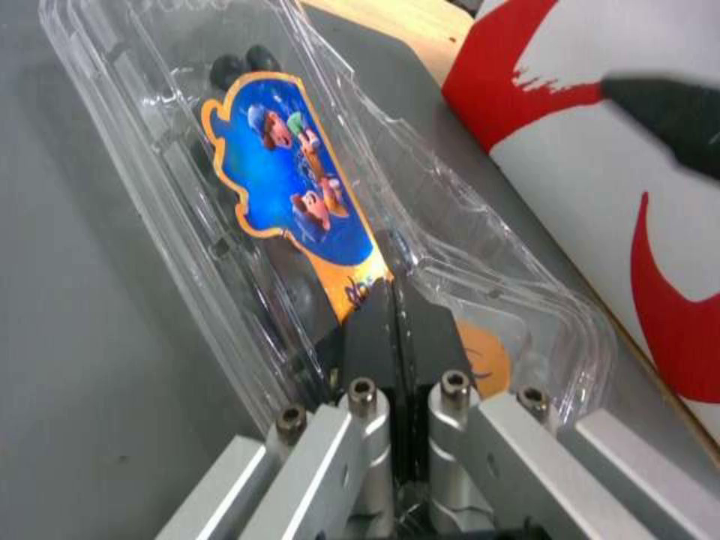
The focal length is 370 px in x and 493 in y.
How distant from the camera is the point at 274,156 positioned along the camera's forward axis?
144 mm

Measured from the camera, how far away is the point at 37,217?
104mm

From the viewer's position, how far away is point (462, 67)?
0.309 m

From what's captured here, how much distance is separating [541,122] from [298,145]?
0.641 feet

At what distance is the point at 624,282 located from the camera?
0.772ft

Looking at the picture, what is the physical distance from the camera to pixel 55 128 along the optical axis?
12.2 centimetres

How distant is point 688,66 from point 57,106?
11.44 inches

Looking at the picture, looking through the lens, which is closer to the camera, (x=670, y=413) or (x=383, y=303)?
(x=383, y=303)

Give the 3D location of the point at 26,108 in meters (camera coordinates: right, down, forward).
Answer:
(-0.108, -0.041, 0.119)

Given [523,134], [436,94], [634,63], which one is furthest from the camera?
[436,94]

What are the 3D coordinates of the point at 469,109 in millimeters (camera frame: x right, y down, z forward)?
(95, -104, 310)

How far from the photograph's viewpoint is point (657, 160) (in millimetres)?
209

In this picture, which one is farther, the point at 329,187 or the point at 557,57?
the point at 557,57

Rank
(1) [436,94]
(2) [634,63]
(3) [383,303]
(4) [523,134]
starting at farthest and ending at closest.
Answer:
(1) [436,94] → (4) [523,134] → (2) [634,63] → (3) [383,303]

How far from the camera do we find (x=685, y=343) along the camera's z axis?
0.699 ft

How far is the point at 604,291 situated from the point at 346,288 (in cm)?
21.1

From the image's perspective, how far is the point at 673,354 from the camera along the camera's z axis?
0.721ft

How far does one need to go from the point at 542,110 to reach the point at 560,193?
0.150 ft

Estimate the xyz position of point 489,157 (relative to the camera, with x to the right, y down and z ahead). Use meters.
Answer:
(0.110, -0.073, 0.307)

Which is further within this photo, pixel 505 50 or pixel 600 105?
pixel 505 50

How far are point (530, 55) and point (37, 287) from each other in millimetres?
290

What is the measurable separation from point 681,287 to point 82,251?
28.7 centimetres

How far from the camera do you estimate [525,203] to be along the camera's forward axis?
0.962ft
